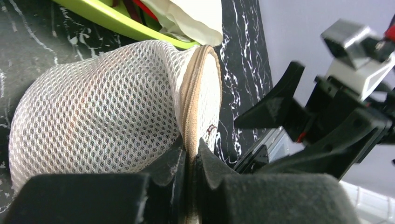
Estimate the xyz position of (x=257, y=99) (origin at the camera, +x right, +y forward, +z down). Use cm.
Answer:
(18.6, 58.7, -4.3)

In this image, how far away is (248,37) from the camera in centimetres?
54.5

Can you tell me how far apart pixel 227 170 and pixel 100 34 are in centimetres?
25.5

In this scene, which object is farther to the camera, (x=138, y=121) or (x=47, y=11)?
(x=47, y=11)

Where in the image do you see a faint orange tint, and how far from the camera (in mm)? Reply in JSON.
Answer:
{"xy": [72, 124], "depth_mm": 154}

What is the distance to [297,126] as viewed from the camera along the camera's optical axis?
271mm

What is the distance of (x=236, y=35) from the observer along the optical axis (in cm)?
49.7

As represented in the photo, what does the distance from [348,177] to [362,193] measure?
0.325 m

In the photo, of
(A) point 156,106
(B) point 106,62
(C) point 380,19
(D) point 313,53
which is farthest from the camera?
(D) point 313,53

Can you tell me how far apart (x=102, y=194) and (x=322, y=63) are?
702 millimetres

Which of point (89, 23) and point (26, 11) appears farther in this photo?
point (89, 23)

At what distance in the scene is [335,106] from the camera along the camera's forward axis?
0.697 ft

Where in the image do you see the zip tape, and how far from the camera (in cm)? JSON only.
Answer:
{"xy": [192, 93], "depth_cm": 12.1}

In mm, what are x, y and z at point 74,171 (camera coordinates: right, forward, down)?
(-91, 152, 44)

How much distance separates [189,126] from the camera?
115 millimetres

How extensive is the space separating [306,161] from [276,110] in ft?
0.317

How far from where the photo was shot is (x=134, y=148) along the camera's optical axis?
15.0cm

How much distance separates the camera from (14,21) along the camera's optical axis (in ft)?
0.648

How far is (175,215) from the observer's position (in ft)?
0.226
